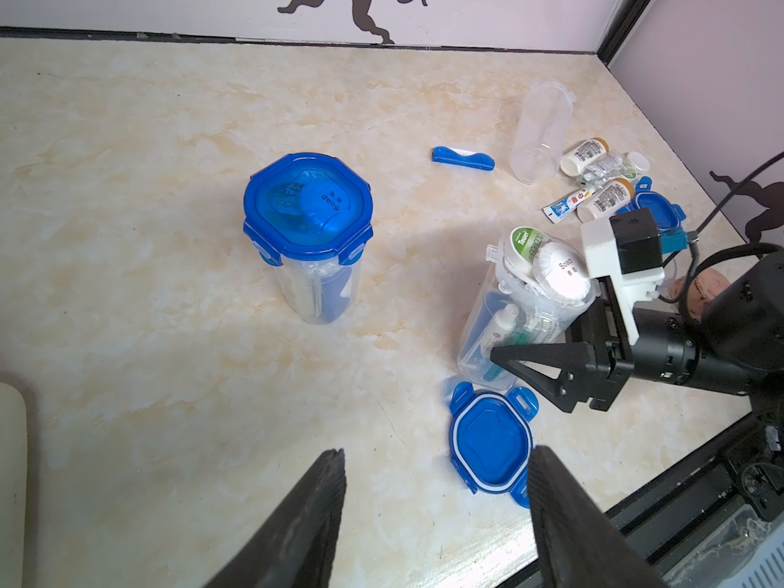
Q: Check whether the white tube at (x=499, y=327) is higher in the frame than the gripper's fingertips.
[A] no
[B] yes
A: [B]
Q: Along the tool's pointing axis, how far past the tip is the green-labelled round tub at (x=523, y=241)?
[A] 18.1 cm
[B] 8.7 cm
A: [A]
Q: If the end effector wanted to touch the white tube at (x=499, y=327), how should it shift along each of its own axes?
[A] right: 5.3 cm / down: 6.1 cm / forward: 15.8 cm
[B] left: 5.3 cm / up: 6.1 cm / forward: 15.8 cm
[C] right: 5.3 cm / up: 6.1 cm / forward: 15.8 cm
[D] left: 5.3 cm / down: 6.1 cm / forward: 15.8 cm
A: [A]
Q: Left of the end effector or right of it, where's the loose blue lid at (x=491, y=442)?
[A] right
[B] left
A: [A]
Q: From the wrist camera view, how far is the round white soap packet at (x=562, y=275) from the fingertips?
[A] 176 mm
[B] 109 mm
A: [A]
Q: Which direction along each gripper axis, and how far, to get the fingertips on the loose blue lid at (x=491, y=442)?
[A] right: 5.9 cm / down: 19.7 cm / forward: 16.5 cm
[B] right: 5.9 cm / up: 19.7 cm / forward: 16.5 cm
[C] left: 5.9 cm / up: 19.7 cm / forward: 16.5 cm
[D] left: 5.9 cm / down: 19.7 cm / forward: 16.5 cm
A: [A]
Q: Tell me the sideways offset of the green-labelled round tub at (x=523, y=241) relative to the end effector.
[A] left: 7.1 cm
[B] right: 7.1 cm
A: [B]
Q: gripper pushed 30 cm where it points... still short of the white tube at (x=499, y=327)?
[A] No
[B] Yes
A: [A]
